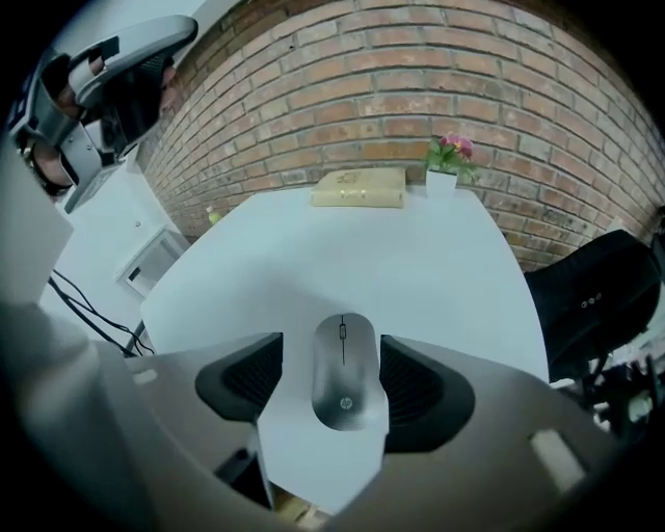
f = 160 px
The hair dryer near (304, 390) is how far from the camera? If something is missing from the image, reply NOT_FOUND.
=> NOT_FOUND
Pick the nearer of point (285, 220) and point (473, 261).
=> Point (473, 261).
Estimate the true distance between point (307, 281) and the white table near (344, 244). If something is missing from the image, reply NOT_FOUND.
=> About 92 millimeters.
